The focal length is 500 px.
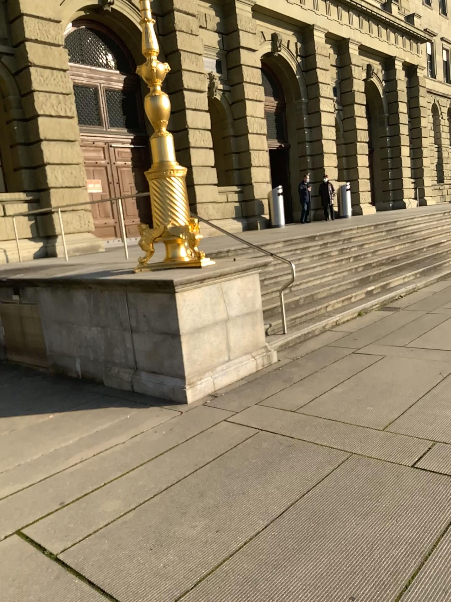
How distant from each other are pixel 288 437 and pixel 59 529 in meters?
1.59

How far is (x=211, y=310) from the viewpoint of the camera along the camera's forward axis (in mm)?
4910

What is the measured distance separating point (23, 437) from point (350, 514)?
8.59ft

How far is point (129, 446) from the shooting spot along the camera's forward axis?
3648 mm

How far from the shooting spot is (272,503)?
2715 mm

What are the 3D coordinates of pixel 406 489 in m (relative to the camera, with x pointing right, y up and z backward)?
(0.97, -1.04, -2.70)

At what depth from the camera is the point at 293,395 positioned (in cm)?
435

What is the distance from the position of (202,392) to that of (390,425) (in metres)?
1.88

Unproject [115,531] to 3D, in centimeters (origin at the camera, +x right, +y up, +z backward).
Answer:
(-57, -123, -262)

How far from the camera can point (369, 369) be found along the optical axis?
4703 millimetres

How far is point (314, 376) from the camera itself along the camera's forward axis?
475cm

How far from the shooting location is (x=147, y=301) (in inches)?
187

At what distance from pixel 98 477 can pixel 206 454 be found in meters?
0.71

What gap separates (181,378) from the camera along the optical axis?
4625 millimetres

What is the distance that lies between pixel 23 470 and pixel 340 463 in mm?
2101

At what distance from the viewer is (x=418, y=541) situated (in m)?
2.27

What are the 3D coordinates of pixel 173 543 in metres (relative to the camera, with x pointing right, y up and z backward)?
(-0.25, -1.22, -2.47)
